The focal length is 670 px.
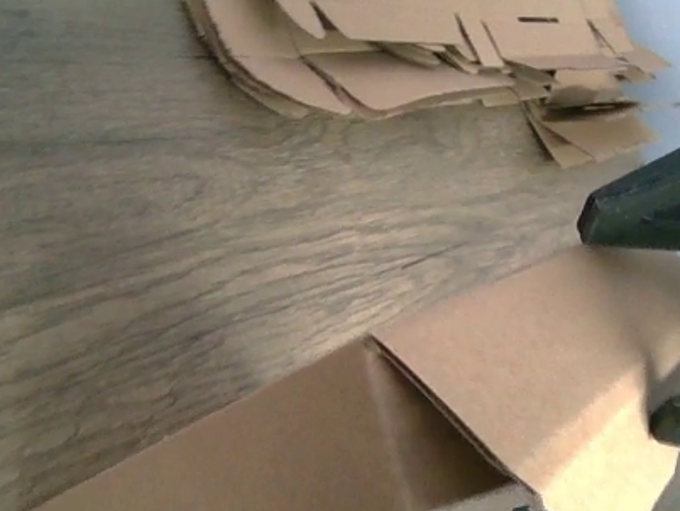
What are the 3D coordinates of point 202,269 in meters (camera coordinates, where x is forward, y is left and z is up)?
(0.325, 0.067, -0.007)

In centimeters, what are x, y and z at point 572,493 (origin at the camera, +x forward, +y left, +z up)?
(10.0, -3.6, -3.7)

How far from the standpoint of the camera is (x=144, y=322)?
0.975 ft

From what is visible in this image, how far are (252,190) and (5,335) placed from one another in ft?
0.484

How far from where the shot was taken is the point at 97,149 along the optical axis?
0.308 m

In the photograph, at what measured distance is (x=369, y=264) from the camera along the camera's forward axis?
0.401m

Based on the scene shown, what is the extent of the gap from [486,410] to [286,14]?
0.320 meters

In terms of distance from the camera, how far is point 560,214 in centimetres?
56.8

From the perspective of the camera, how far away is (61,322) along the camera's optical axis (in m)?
0.274

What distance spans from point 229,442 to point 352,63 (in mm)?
324

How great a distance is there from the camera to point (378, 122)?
443 millimetres

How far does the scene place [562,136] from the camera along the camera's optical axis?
22.18 inches

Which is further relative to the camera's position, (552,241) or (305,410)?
(552,241)

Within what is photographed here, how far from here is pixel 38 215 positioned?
28.1cm

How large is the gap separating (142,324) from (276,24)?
0.646 ft

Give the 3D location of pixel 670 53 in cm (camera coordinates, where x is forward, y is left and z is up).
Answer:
(72.2, -35.5, 21.6)

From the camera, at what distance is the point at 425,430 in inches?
3.91

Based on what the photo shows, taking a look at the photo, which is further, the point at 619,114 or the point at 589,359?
the point at 619,114

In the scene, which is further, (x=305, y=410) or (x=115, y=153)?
(x=115, y=153)

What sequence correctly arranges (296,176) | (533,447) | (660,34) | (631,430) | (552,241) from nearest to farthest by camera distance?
1. (533,447)
2. (631,430)
3. (296,176)
4. (552,241)
5. (660,34)

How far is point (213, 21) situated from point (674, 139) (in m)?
0.573

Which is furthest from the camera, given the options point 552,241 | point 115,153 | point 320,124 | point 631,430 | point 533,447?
point 552,241
